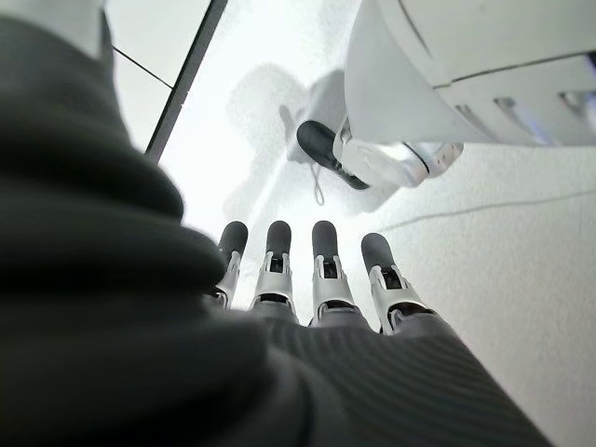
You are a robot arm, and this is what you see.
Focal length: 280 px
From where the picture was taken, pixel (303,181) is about 56.2 centimetres away.
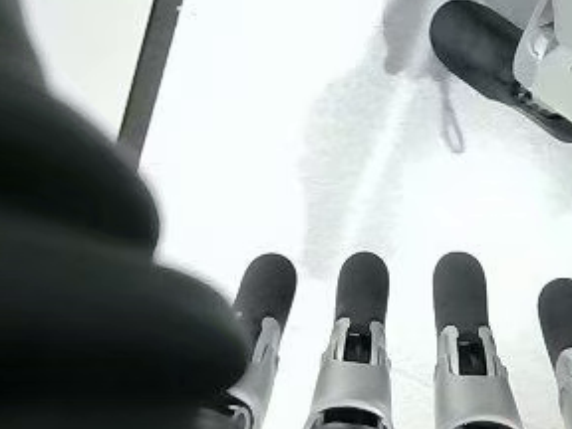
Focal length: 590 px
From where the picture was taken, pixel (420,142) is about 57.3 centimetres away.
